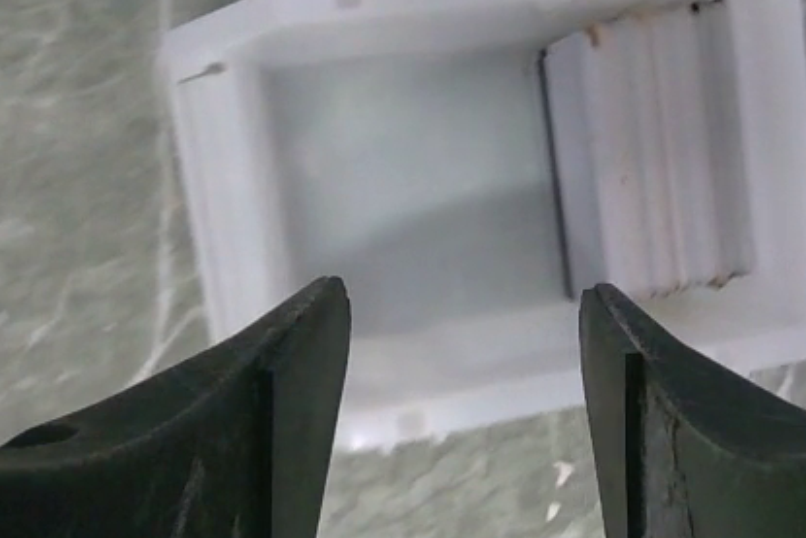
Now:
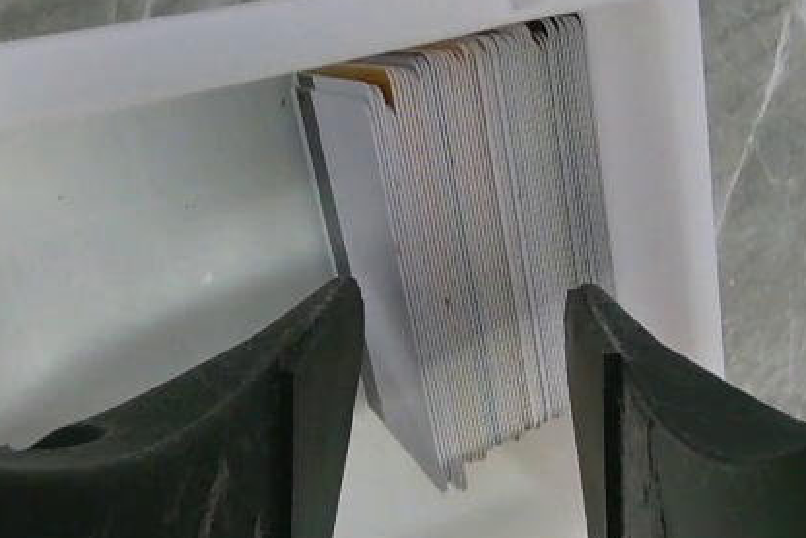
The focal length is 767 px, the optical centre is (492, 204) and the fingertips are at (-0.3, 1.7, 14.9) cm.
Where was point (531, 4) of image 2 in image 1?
out of view
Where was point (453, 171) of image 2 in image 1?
[635, 113]
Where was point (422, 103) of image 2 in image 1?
[617, 53]
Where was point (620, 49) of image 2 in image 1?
[749, 23]
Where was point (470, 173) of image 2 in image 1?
[646, 108]
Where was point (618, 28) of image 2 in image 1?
[747, 6]
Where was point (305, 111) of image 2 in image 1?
[542, 76]
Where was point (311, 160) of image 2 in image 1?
[543, 116]
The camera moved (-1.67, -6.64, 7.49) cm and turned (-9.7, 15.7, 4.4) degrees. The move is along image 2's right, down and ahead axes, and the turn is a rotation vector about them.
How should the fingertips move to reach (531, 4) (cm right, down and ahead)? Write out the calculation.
Match in image 1: out of view, so can't triangulate
Depth: about 13.3 cm
Right of the camera = (x - centre x) * depth / focal length = (531 - 492) * 13.3 / 767 = 0.7 cm
Down from the camera = (y - centre y) * depth / focal length = (4 - 204) * 13.3 / 767 = -3.5 cm
Offset = (right, down, depth) - fingertips = (0.7, -3.5, 13.3) - (-0.3, 1.7, 14.9) = (1.0, -5.2, -1.6) cm
Would the fingertips close on that exact spot? no
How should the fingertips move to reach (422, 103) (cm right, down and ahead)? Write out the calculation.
Match in image 1: (617, 53)
Lens distortion: small
Without the rotation = (617, 53) rotated by (9.7, -15.7, -4.4) degrees = (388, -89)
Shift in y = -89 - 103 = -192 px
Pixels from centre = -89 - 204 = -293 px
Depth = (focal length * move down - pixels from centre * move ahead) / shift = (767 * (-6.64) - (-293) * 7.49) / (-192) = (-5092.88 - (-2194.57)) / (-192) = -2898.31 / (-192) = 15.1 cm
Right of the camera = (x - centre x) * depth / focal length = (422 - 492) * 15.1 / 767 = -1.4 cm
Down from the camera = (y - centre y) * depth / focal length = (103 - 204) * 15.1 / 767 = -2.0 cm
Offset = (right, down, depth) - fingertips = (-1.4, -2.0, 15.1) - (-0.3, 1.7, 14.9) = (-1.1, -3.7, 0.2) cm
Would the fingertips close on that exact spot? no
